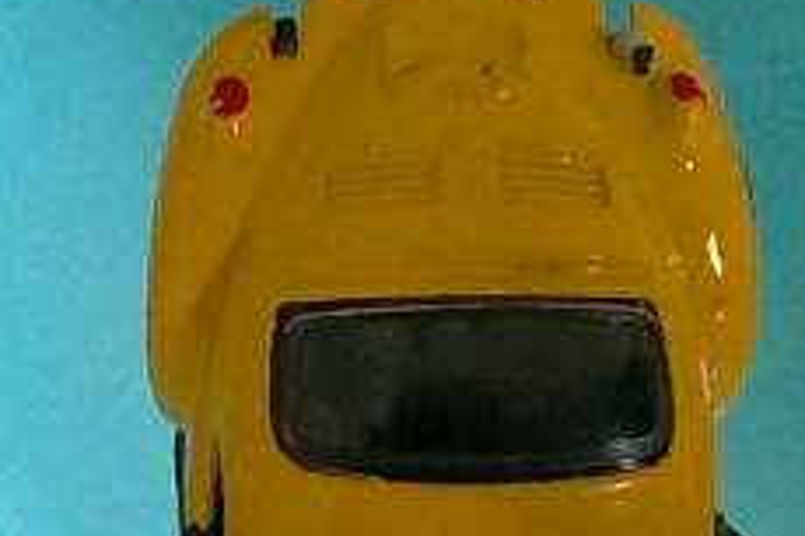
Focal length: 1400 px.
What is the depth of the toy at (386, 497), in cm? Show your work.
Actual span ≈ 3.4 cm
Edges: (188, 496), (717, 501)
Span in pixels = √((717 − 188)² + (501 − 496)²) = 529 px
Depth = focal length × actual span ÷ span in pixels = 1400 × 3.4 ÷ 529 = 9.0 cm
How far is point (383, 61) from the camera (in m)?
0.095
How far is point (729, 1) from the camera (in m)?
0.251
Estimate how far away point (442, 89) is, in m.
0.093
